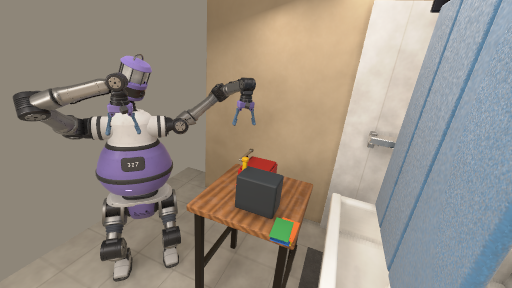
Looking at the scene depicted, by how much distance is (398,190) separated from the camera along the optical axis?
1.314 m

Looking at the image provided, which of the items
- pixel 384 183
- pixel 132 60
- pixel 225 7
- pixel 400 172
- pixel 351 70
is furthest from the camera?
pixel 225 7

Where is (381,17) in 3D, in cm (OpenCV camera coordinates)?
(88.8, -89.5, 157.1)

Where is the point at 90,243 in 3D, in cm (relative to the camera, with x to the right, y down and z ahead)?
(-136.8, 82.3, 183.6)

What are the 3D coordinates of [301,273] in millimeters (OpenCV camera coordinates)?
(357, 1017, 1744)

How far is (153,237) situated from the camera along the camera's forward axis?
1.953m

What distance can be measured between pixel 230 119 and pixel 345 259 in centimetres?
161.8

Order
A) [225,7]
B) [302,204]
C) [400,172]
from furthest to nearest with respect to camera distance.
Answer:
[225,7] → [400,172] → [302,204]

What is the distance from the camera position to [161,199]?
1.526m

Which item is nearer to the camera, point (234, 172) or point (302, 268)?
point (234, 172)

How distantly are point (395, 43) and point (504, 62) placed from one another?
42.43 inches

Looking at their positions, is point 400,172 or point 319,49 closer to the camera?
point 400,172

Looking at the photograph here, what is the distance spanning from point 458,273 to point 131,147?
1431 millimetres

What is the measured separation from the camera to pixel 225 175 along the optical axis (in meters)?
1.522

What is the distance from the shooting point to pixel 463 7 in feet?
3.309

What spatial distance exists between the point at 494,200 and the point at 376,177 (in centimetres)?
140.8

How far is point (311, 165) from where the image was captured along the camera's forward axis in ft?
7.098

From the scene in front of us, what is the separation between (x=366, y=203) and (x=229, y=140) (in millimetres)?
1442

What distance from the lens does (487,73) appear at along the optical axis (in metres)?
0.724

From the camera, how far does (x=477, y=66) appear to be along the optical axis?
79.0cm

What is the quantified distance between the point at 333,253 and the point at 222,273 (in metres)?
0.878

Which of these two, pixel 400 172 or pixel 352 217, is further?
pixel 352 217

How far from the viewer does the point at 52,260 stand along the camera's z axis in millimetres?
1664
